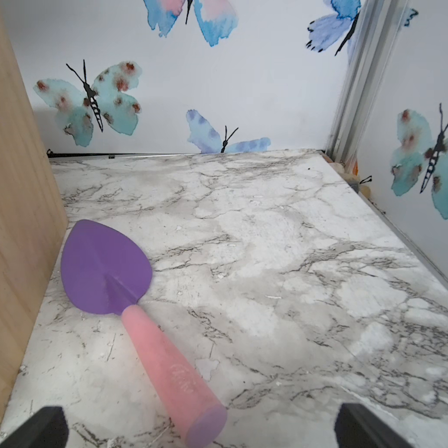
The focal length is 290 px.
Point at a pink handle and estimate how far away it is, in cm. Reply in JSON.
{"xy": [197, 413], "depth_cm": 14.1}
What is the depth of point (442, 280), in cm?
32.7
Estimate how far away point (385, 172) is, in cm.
40.6
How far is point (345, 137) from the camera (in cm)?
46.0
